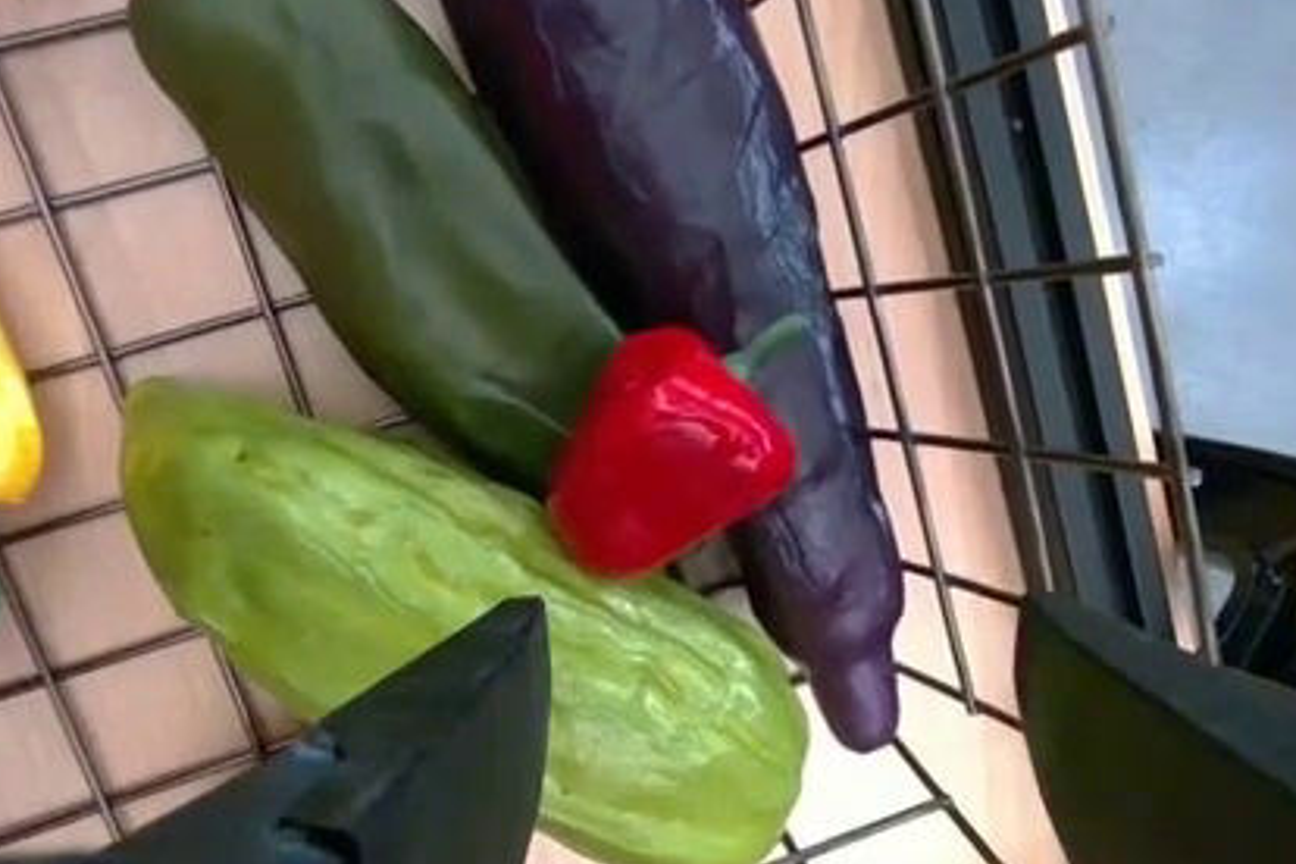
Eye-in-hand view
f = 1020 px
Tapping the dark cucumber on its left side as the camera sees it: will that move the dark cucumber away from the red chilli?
No.
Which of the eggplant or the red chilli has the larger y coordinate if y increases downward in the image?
The red chilli.
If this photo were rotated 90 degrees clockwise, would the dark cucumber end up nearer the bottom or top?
Top.
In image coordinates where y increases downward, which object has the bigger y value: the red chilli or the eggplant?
The red chilli.
